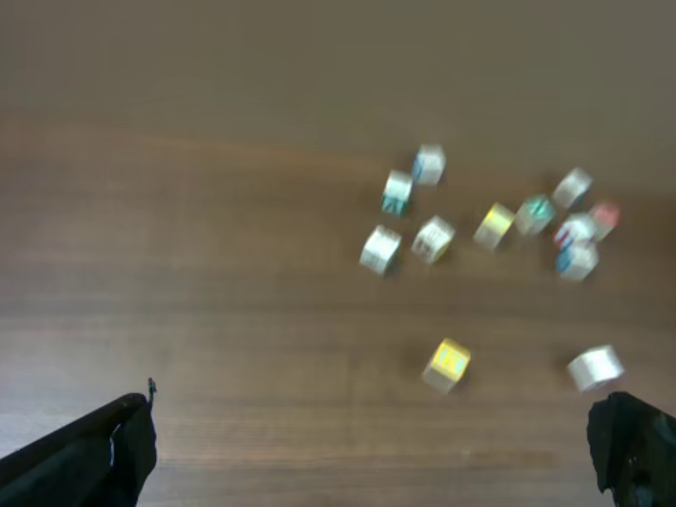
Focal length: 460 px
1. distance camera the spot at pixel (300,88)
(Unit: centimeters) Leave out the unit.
53.1
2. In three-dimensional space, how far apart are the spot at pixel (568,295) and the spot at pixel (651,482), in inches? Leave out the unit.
19.6
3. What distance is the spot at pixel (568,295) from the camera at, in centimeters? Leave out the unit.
52.0
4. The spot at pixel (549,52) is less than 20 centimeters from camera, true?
no
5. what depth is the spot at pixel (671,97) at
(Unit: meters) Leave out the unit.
0.525
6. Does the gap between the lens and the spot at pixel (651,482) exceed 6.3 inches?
no
